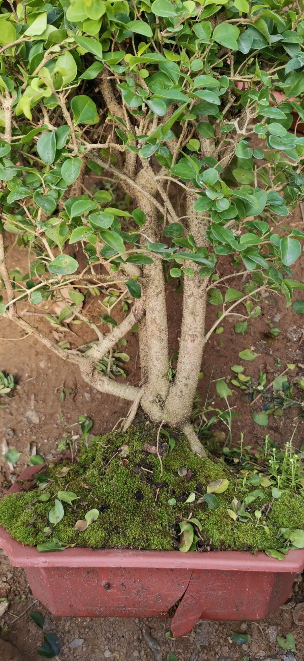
Is the tree branch at (116, 334) less than 0.3m from the camera? Return a boolean. Answer: False
Guess how far point (277, 327) is from the lens. Round it. Answer in a sentence. Answer: The camera sees point (277, 327) at a depth of 0.77m.
I want to know how far the tree branch at (116, 334) is from the exposed root at (157, 447). Round it. Answer in a sentence. Answer: The Euclidean distance from the tree branch at (116, 334) to the exposed root at (157, 447) measures 0.14m.
Give me the direct distance from point (156, 525) to point (277, 327). Round it. Answer in a sentence. Answer: The direct distance between point (156, 525) and point (277, 327) works out to 0.38m.
what depth is the exposed root at (157, 447) at
Round it. Answer in a sentence. Answer: The camera sees the exposed root at (157, 447) at a depth of 0.57m.
How far away does point (150, 279) sit from the point where this was shot? Round it. Answer in a sentence. Answer: Measured from the camera, point (150, 279) is 0.57m away.
